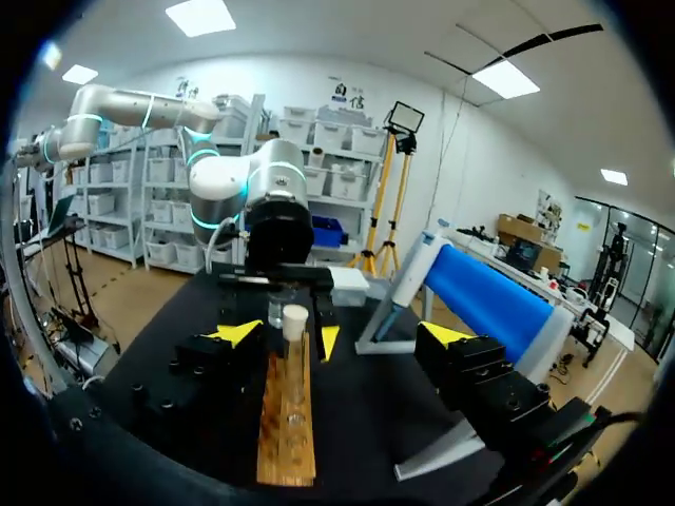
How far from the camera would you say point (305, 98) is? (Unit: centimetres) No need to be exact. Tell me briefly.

The camera sees point (305, 98) at a depth of 200 centimetres.

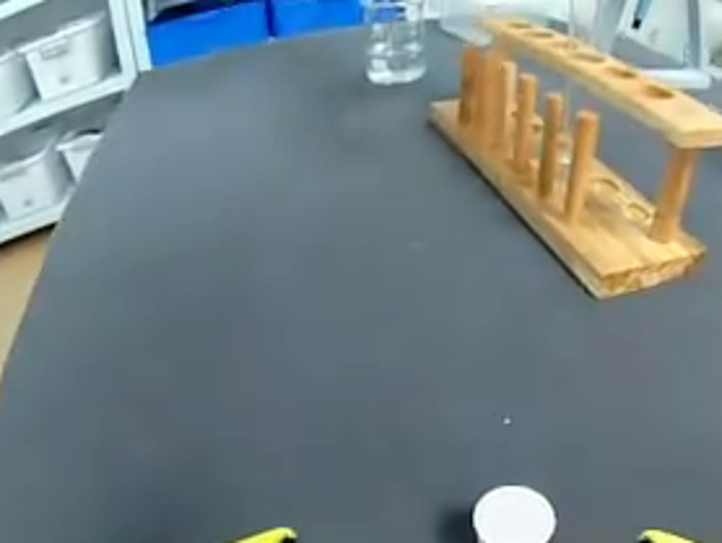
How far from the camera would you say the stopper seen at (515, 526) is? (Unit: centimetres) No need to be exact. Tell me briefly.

The camera sees the stopper seen at (515, 526) at a depth of 13 centimetres.

